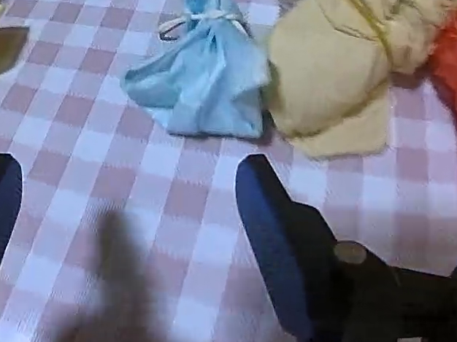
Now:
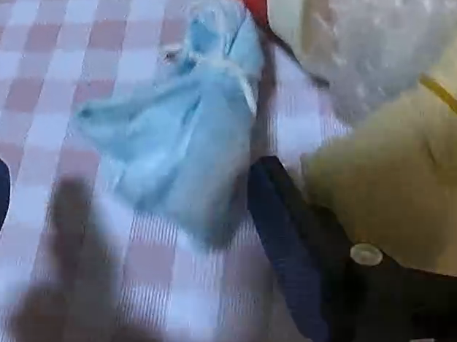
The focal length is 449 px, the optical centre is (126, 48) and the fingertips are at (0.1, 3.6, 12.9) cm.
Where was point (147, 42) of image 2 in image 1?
out of view
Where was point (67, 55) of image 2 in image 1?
out of view
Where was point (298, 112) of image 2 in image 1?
[261, 6]
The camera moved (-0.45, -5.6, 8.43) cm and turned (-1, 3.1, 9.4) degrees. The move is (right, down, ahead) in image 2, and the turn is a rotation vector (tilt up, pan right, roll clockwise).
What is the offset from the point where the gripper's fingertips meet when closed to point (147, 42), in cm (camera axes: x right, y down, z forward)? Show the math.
In image 1: out of view, so can't triangulate
Estimated depth ≈ 17.1 cm
Right of the camera = (x − centre x) × depth ÷ focal length = (147 − 126) × 17.1 ÷ 449 = 0.8 cm
Down from the camera = (y − centre y) × depth ÷ focal length = (42 − 48) × 17.1 ÷ 449 = -0.2 cm
From the fingertips = (right, down, depth) − fingertips = (0.8, -0.2, 17.1) − (0.1, 3.6, 12.9) = (0.7, -3.8, 4.2) cm
Would the fingertips close on that exact spot? no
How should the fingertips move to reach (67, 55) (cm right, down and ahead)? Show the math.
In image 1: out of view, so can't triangulate
Estimated depth ≈ 17.7 cm
Right of the camera = (x − centre x) × depth ÷ focal length = (67 − 126) × 17.7 ÷ 449 = -2.3 cm
Down from the camera = (y − centre y) × depth ÷ focal length = (55 − 48) × 17.7 ÷ 449 = 0.3 cm
From the fingertips = (right, down, depth) − fingertips = (-2.3, 0.3, 17.7) − (0.1, 3.6, 12.9) = (-2.4, -3.3, 4.8) cm
Would the fingertips close on that exact spot? no
